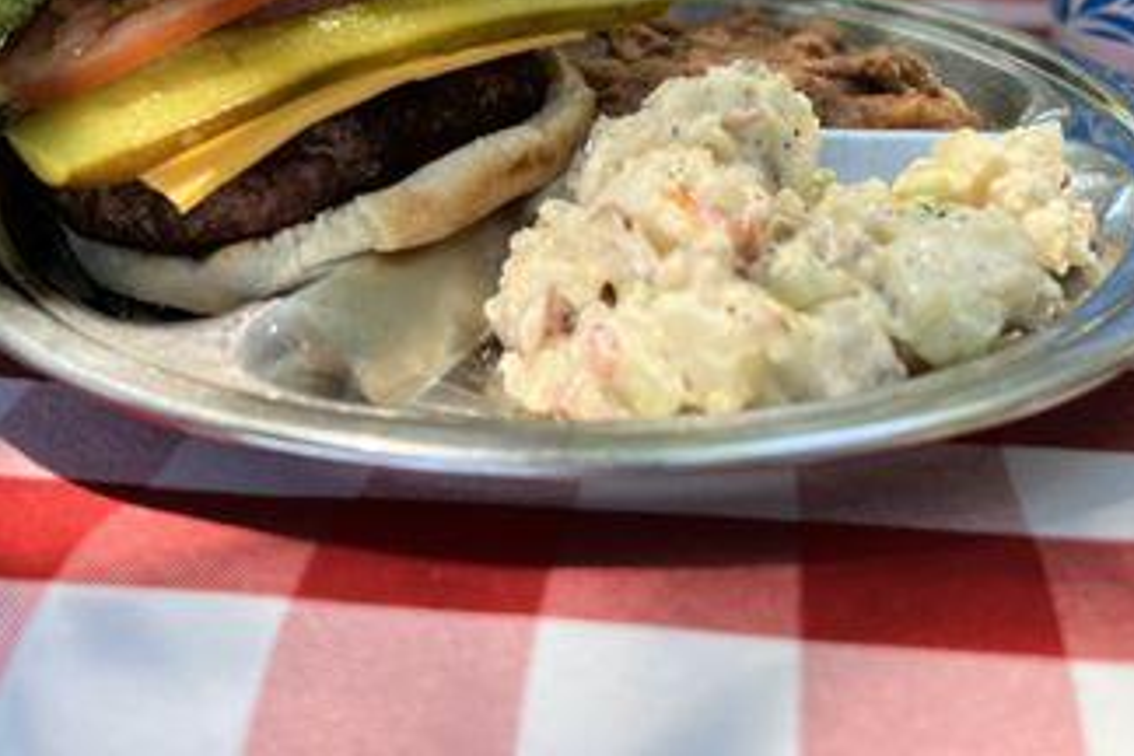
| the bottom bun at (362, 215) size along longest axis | 9.7 cm. |
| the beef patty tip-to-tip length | 9.7 cm. |
